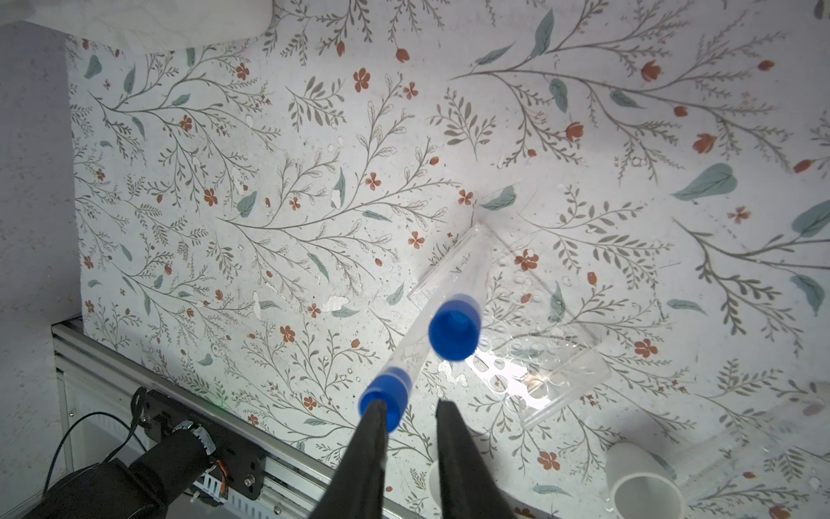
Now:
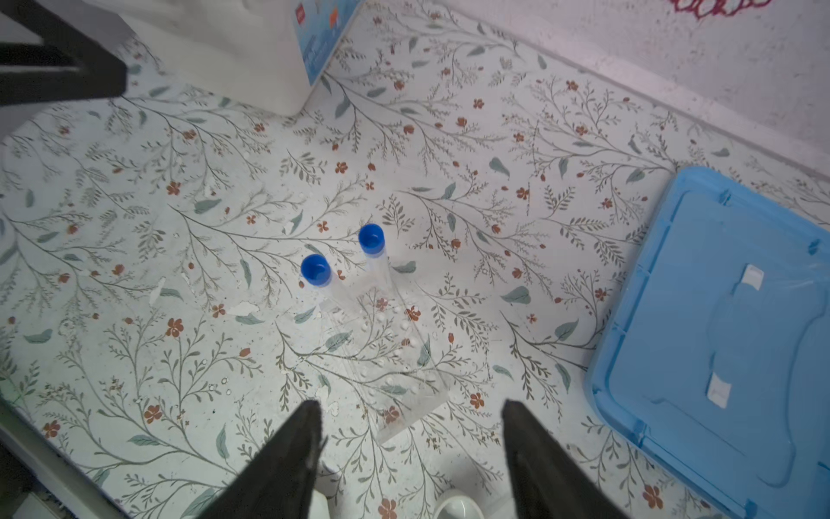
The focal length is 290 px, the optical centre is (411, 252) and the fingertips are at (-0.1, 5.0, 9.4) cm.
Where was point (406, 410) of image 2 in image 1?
[546, 372]
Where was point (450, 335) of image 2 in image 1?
[590, 275]
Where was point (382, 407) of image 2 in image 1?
[516, 373]
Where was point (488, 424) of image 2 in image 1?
[667, 372]
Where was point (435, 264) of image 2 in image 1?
[546, 179]
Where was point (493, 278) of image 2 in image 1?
[655, 169]
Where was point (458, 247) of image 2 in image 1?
[579, 137]
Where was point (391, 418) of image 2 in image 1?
[530, 382]
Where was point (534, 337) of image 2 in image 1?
[745, 245]
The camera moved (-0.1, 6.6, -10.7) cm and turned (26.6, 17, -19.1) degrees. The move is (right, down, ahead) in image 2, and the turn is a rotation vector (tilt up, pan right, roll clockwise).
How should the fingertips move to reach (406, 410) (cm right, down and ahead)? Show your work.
Match in image 1: (546, 372)
Lens distortion: small
With the camera's turn undone = (546, 372) rotated by (-26.6, -17, 19.1) degrees = (399, 604)
Shift in y = 604 − 410 = 194 px
Pixels from centre = 604 − 252 = 352 px
Depth = (focal length × move down − pixels from centre × move ahead) ÷ shift = (290 × 6.6 − 352 × (-10.7)) ÷ 194 = (1914 − (-3766.4)) ÷ 194 = 5680.4 ÷ 194 = 29.3 cm
Right of the camera ≈ -0.6 cm
Down from the camera ≈ 15.0 cm
From the fingertips = (right, down, depth) − fingertips = (-0.6, 15.0, 29.3) − (-0.1, 5.0, 9.4) = (-0.5, 10.0, 19.9) cm
Between the fingers? no
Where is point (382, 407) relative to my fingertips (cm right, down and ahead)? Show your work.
Match in image 1: (516, 373)
Lens distortion: small
With the camera's turn undone = (516, 373) rotated by (-26.6, -17, 19.1) degrees = (361, 601)
Shift in y = 601 − 407 = 194 px
Pixels from centre = 601 − 252 = 349 px
Depth = (focal length × move down − pixels from centre × move ahead) ÷ shift = (290 × 6.6 − 349 × (-10.7)) ÷ 194 = (1914 − (-3734.3)) ÷ 194 = 5648.3 ÷ 194 = 29.1 cm
Right of the camera ≈ -3.0 cm
Down from the camera ≈ 14.6 cm
From the fingertips = (right, down, depth) − fingertips = (-3.0, 14.6, 29.1) − (-0.1, 5.0, 9.4) = (-2.9, 9.6, 19.7) cm
Between the fingers? no
